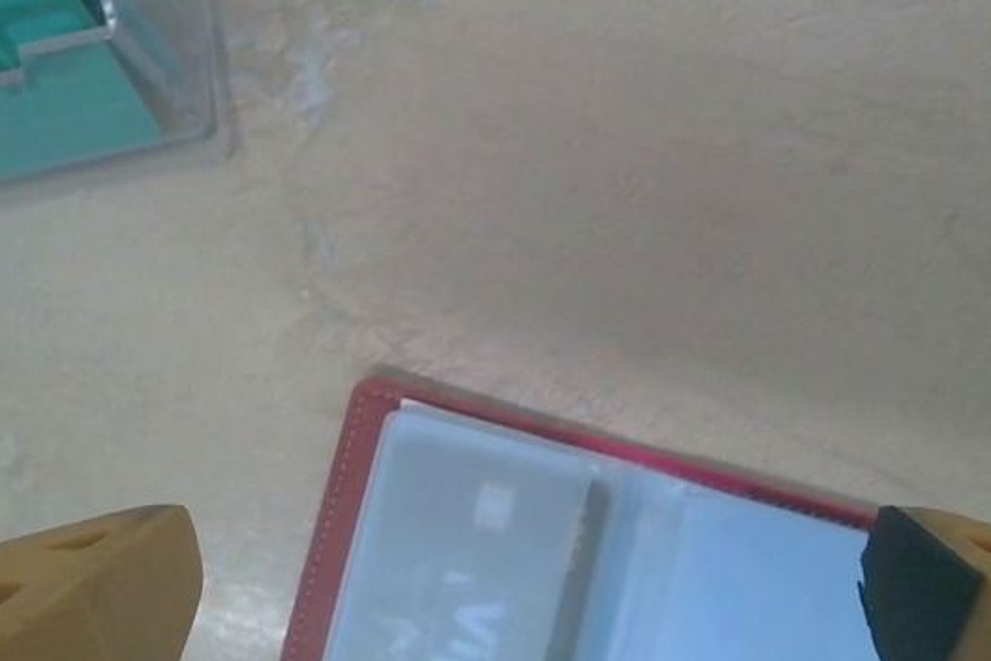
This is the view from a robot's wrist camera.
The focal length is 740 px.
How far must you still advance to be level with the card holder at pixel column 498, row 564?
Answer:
Roughly 0.060 m ahead of the tips.
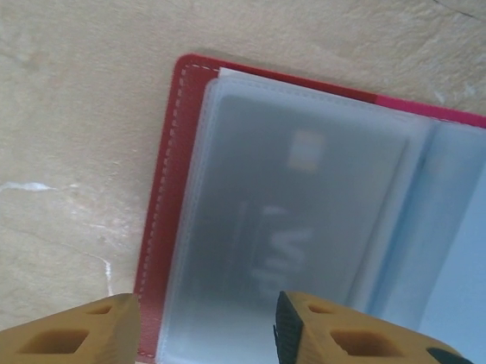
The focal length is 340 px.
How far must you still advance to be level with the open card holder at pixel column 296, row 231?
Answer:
Roughly 0.016 m ahead of the tips.
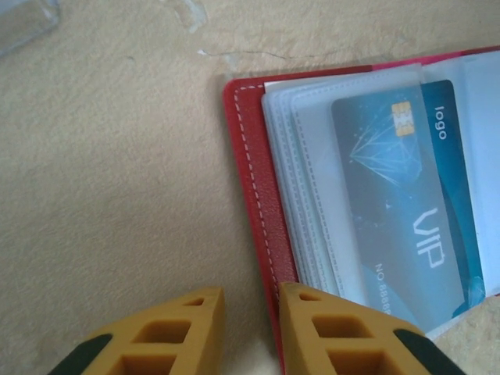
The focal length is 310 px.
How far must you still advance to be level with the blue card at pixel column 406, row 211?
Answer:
Roughly 0.024 m ahead of the tips.
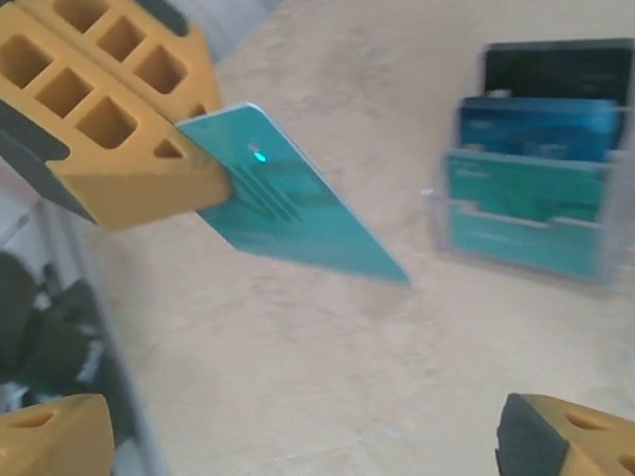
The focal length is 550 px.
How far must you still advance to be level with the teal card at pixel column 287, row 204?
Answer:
Roughly 0.046 m ahead of the tips.
